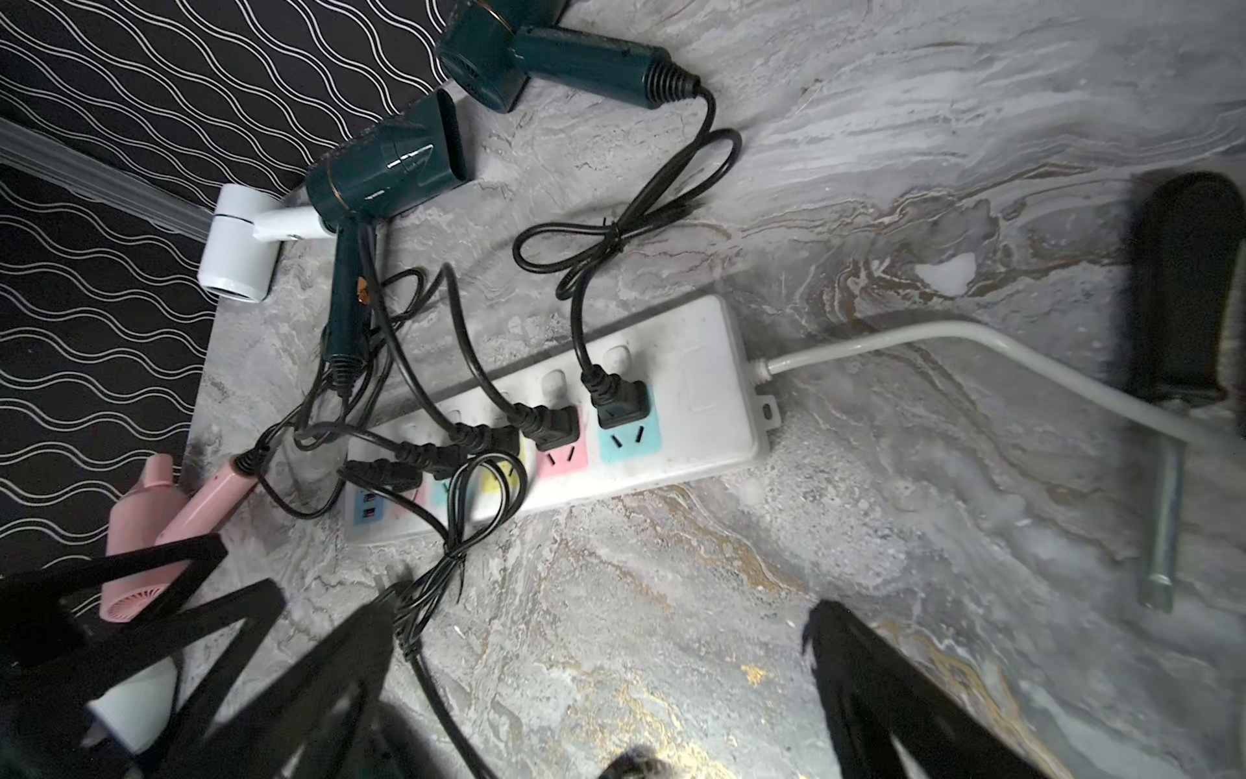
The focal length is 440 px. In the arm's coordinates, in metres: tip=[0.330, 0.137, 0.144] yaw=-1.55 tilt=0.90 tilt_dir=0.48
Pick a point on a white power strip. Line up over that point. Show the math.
White power strip: at (698, 436)
Spot straight below the gripper: (752, 581)
Error right in the picture ≈ -0.013 m
Error up in the picture ≈ 0.059 m
Picture right, in the arm's axes = (cos(yaw), sin(yaw)) = (cos(-1.55), sin(-1.55)) = (0.021, -1.000)
Picture up, in the arm's axes = (-sin(yaw), cos(yaw)) = (1.000, 0.021)
Move = error right × picture right + error up × picture up = -0.013 × (0.021, -1.000) + 0.059 × (1.000, 0.021) = (0.059, 0.014) m
New position = tip + move = (0.330, 0.137) + (0.059, 0.014) = (0.389, 0.151) m
Distance to move = √(0.059² + 0.014²) = 0.061 m
Lined up before the move (within 0.02 m)? 0.061 ≥ 0.02, so no
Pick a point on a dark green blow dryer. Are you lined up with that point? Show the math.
Dark green blow dryer: at (503, 41)
Spot straight below the gripper: (752, 581)
Error right in the picture ≈ -0.138 m
Error up in the picture ≈ 0.348 m
Picture right, in the arm's axes = (cos(yaw), sin(yaw)) = (cos(-1.55), sin(-1.55)) = (0.021, -1.000)
Picture up, in the arm's axes = (-sin(yaw), cos(yaw)) = (1.000, 0.021)
Move = error right × picture right + error up × picture up = -0.138 × (0.021, -1.000) + 0.348 × (1.000, 0.021) = (0.345, 0.145) m
New position = tip + move = (0.330, 0.137) + (0.345, 0.145) = (0.675, 0.282) m
Distance to move = √(0.345² + 0.145²) = 0.374 m
Lined up (within 0.02 m)? 0.374 ≥ 0.02, so no
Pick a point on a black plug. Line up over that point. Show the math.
Black plug: at (620, 398)
Spot straight below the gripper: (752, 581)
Error right in the picture ≈ -0.043 m
Error up in the picture ≈ 0.076 m
Picture right, in the arm's axes = (cos(yaw), sin(yaw)) = (cos(-1.55), sin(-1.55)) = (0.021, -1.000)
Picture up, in the arm's axes = (-sin(yaw), cos(yaw)) = (1.000, 0.021)
Move = error right × picture right + error up × picture up = -0.043 × (0.021, -1.000) + 0.076 × (1.000, 0.021) = (0.075, 0.045) m
New position = tip + move = (0.330, 0.137) + (0.075, 0.045) = (0.405, 0.182) m
Distance to move = √(0.075² + 0.045²) = 0.087 m
Lined up before the move (within 0.02 m)? 0.087 ≥ 0.02, so no
